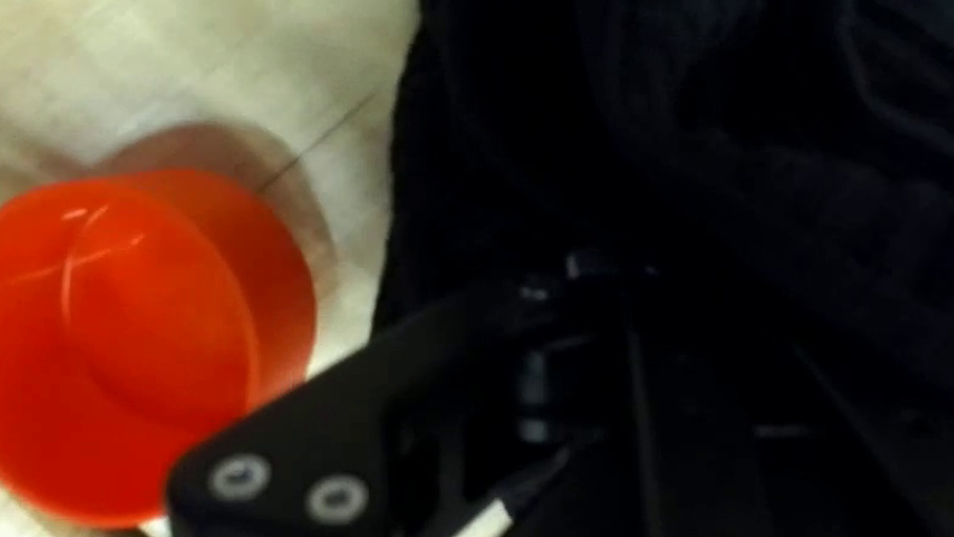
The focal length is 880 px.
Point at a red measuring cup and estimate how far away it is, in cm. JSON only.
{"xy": [115, 307], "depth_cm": 19.2}
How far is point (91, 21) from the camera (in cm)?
18.5
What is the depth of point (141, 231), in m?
0.19
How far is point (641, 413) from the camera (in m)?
0.09
